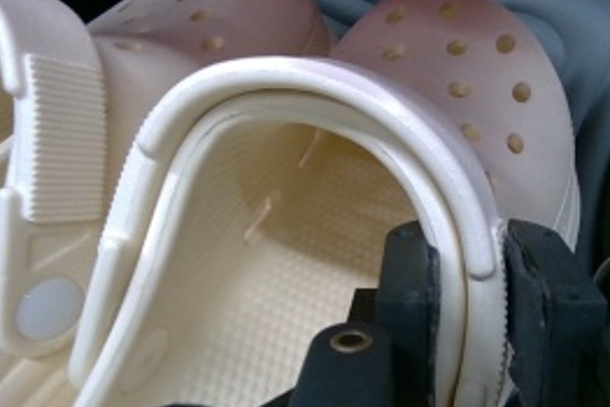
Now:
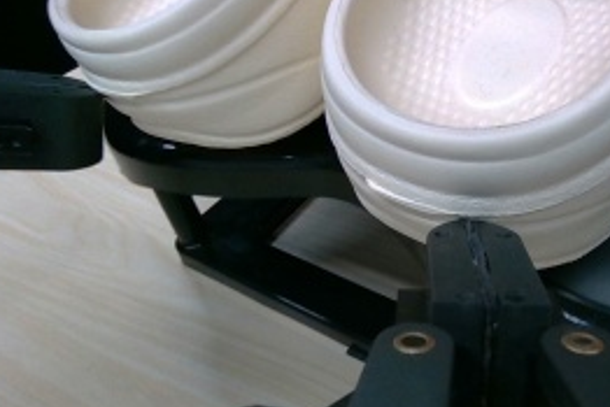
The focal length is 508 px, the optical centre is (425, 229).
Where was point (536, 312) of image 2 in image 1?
on the gripper
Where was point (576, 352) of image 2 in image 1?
on the gripper
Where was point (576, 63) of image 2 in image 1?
hidden
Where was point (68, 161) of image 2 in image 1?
moved
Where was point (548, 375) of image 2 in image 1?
on the gripper
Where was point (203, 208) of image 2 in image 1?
hidden
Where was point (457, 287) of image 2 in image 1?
on the gripper
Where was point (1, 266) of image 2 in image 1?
out of view
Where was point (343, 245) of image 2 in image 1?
hidden
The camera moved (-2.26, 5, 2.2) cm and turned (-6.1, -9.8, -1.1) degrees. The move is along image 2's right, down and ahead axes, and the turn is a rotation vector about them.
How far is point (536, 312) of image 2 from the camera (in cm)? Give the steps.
Match in image 1: it moves with the camera, so can't triangulate
Estimated depth ≈ 7.7 cm
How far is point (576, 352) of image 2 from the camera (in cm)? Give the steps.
Match in image 1: it moves with the camera, so can't triangulate
Estimated depth ≈ 6.9 cm
